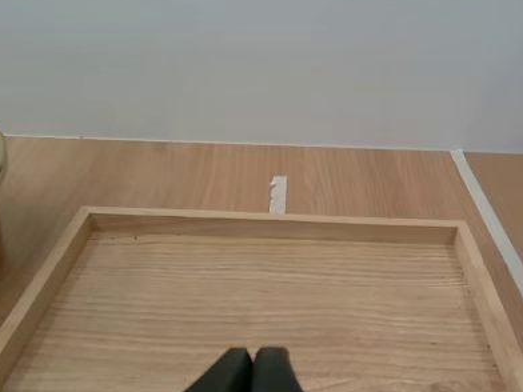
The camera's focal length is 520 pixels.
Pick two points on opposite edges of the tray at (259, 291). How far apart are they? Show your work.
Real size ≈ 26.0 cm
Edge pixels: (1, 326), (516, 341)
Size in the image = √((516 - 1)² + (341 - 326)²) = 515 px
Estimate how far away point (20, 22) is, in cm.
41.6
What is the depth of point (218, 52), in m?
0.43
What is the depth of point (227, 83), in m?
0.45
